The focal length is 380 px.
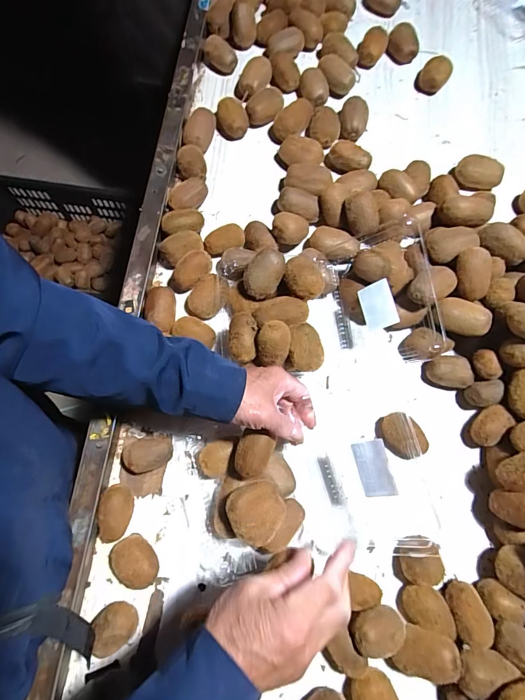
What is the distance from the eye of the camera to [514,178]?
674 mm

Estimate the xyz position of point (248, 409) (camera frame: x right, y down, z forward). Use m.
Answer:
(-0.014, 0.059, 0.376)

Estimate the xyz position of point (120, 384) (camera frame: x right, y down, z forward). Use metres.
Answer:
(-0.133, 0.032, 0.354)

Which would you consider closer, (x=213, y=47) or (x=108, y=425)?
(x=108, y=425)

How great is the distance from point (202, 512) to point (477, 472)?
0.363m

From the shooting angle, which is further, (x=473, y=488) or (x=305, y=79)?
(x=305, y=79)

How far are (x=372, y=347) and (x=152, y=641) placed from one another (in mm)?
451

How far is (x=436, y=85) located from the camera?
2.387 feet

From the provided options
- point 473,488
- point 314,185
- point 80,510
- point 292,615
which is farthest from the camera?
point 314,185

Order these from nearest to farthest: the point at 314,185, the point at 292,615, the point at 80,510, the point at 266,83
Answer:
the point at 292,615
the point at 80,510
the point at 314,185
the point at 266,83

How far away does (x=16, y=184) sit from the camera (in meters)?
1.237

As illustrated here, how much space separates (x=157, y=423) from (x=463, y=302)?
0.430 m

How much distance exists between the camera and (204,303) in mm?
498

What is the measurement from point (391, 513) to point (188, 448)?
0.271 m

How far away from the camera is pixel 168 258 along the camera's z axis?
52.5 cm

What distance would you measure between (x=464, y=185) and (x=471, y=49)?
425 mm

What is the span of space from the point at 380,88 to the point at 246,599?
2.822 feet

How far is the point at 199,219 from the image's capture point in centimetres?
54.3

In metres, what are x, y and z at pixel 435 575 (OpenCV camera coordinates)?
(0.200, 0.261, 0.439)

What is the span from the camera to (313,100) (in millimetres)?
654

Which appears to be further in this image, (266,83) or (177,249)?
(266,83)

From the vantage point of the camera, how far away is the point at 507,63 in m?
0.821

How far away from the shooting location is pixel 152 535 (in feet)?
1.479
